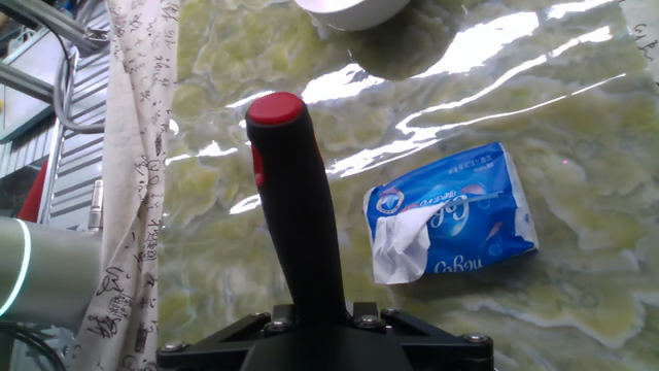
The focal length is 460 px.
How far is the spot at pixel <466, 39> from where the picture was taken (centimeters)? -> I'd say 51.2 centimeters.
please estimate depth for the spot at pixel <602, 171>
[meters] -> That's 0.402 meters.
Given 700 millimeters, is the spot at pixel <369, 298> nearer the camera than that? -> yep
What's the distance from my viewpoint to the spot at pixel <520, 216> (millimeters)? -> Roughly 395 millimeters from the viewpoint.
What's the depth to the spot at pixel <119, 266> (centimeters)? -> It's roughly 63.6 centimeters from the lens.
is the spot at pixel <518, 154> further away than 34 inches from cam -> nope
